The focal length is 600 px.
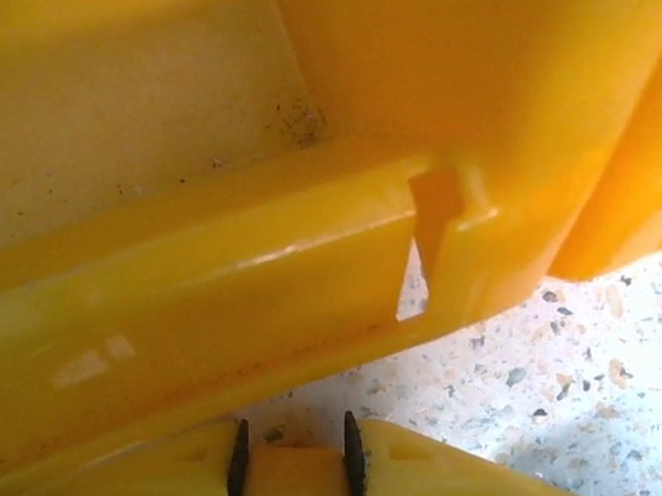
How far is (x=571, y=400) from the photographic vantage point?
0.11 metres

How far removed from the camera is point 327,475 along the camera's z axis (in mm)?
83

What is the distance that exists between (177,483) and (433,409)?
1.90 inches

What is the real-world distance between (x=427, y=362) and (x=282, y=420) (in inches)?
1.02

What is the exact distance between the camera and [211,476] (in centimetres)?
7.0

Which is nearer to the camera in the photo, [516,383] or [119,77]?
[119,77]

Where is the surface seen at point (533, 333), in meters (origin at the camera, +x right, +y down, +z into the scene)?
(0.035, 0.015, 0.105)

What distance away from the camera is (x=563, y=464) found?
0.11 meters

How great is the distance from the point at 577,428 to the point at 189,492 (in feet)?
0.24

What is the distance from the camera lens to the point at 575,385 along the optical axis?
10.7cm

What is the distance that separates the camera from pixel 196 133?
3.47 inches

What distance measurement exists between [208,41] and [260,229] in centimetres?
4.7

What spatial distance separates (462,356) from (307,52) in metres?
0.06

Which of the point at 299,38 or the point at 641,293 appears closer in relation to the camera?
the point at 299,38

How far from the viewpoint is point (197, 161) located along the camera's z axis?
88mm

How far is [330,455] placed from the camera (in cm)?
9.0

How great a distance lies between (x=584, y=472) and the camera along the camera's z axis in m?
0.11

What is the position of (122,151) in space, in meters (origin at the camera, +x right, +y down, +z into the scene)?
(-0.031, -0.014, 0.086)

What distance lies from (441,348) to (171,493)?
0.168 ft

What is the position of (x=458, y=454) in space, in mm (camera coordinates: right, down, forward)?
(16, 27, 78)
